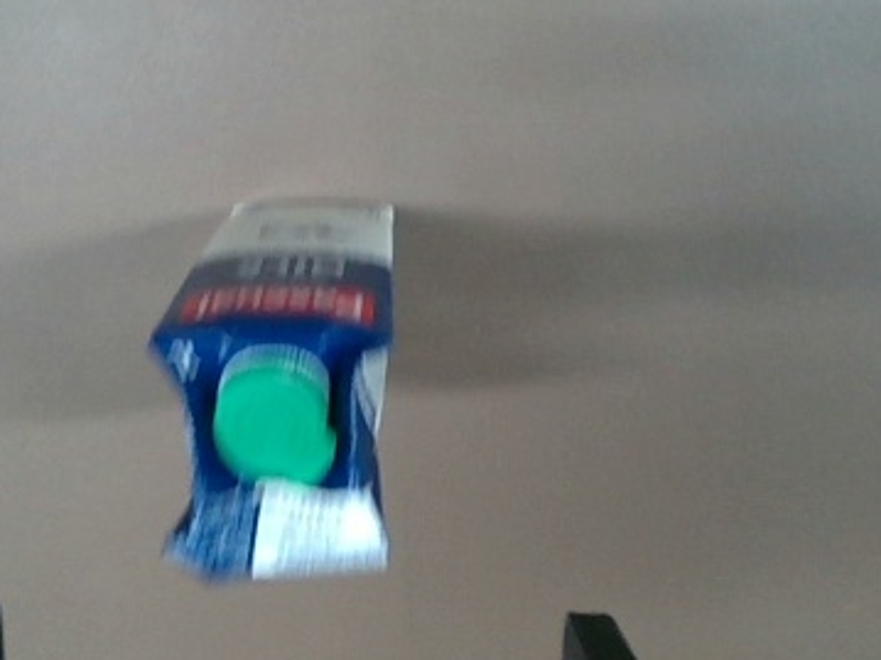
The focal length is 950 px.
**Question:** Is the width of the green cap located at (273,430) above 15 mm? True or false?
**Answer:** True.

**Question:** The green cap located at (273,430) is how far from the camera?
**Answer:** 25.7 cm.

